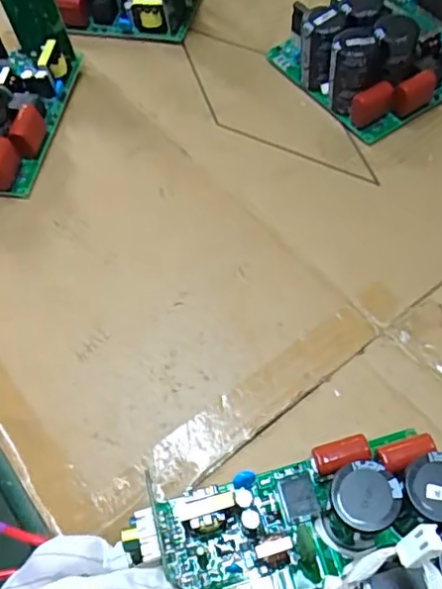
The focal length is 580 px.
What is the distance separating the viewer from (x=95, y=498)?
290 millimetres

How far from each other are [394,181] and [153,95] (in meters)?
0.191

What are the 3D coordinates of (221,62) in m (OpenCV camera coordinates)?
(0.001, -0.181, 0.472)

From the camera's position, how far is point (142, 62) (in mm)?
480

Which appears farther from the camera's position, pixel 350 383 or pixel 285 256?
pixel 285 256

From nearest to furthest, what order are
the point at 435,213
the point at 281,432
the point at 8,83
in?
1. the point at 281,432
2. the point at 435,213
3. the point at 8,83

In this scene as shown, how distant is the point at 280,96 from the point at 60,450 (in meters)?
0.297

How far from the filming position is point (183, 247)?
1.210 ft

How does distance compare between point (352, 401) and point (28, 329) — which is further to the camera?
point (28, 329)

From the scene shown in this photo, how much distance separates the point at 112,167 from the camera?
41.6 centimetres

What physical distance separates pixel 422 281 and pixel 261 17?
0.291 metres

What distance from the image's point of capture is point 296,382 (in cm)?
31.4

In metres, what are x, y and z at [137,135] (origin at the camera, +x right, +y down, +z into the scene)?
(-0.060, -0.114, 0.431)

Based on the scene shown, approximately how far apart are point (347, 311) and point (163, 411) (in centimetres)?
12.0

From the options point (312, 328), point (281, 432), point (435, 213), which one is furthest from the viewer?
point (435, 213)

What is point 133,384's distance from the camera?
0.322 meters

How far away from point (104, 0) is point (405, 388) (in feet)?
1.367

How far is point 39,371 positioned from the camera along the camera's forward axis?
1.093 ft

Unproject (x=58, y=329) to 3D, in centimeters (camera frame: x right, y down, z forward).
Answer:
(-9.5, 2.1, 34.6)

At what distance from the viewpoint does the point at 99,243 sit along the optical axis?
14.82 inches

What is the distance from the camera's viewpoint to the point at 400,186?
1.265 ft

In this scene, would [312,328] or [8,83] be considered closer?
[312,328]

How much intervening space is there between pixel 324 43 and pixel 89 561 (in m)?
0.349
